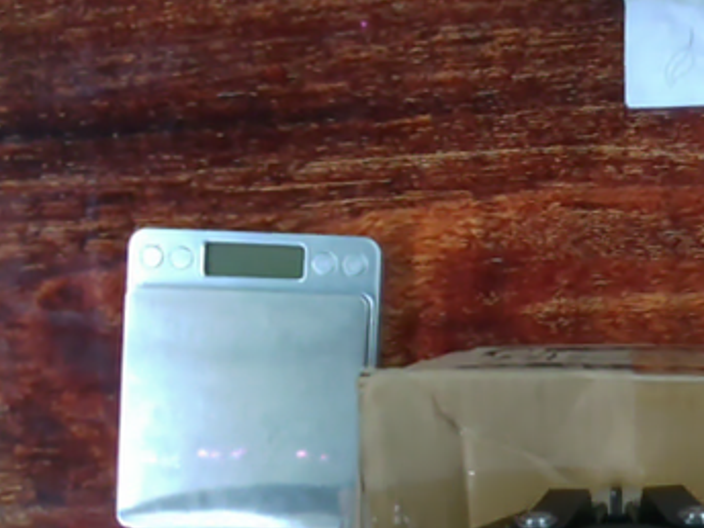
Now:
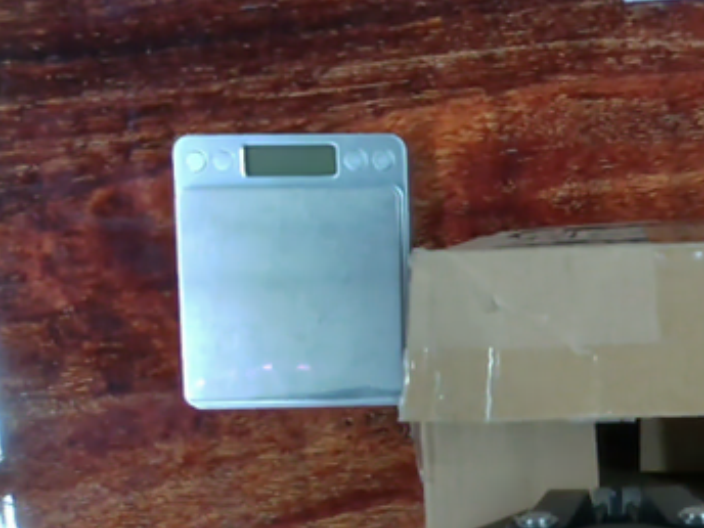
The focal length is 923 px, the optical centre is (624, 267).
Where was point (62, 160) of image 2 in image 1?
[12, 246]
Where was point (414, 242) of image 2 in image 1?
[382, 355]
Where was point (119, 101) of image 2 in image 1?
[79, 186]
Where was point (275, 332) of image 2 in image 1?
[221, 448]
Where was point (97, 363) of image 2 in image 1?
[28, 469]
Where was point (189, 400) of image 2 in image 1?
[122, 516]
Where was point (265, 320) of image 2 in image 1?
[211, 434]
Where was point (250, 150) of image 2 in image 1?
[212, 247]
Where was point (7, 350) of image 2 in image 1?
out of view
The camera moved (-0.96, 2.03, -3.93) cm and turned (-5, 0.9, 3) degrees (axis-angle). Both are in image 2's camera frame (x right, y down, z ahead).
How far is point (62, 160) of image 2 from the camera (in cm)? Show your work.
Same point in image 1: (12, 246)
Lens distortion: small
Corrected for the turn = (12, 246) rotated by (5, -0.9, -3) degrees = (-14, 197)
Disparity in x = -14 - 62 = -76 px
Pixels from centre = -14 - 624 = -638 px
Depth = (focal length · move right - pixels from centre · move ahead) / disparity = (923 · (-0.96) - (-638) · (-3.93)) / (-76) = (-886.08 - 2507.34) / (-76) = -3393.42 / (-76) = 44.7 cm
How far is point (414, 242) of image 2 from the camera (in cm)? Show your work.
Same point in image 1: (382, 355)
Lens distortion: small
Corrected for the turn = (382, 355) rotated by (5, -0.9, -3) degrees = (371, 287)
Disparity in y = 287 - 242 = 45 px
Pixels from centre = 287 - 267 = 20 px
Depth = (focal length · move down - pixels from centre · move ahead) / disparity = (923 · 2.03 - 20 · (-3.93)) / 45 = (1873.69 - (-78.6)) / 45 = 1952.29 / 45 = 43.4 cm
